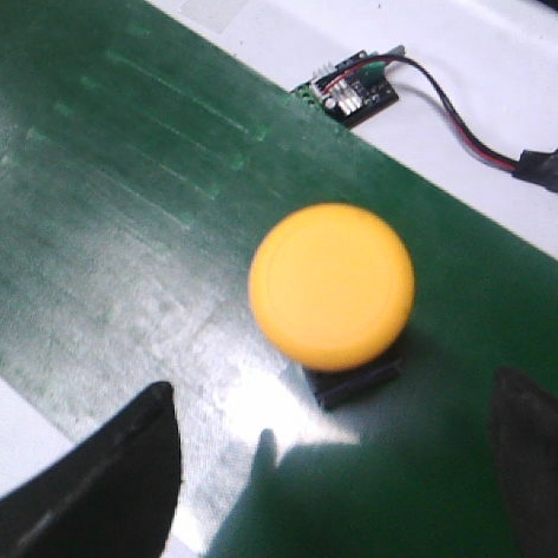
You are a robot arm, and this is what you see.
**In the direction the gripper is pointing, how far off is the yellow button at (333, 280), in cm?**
3.1 cm

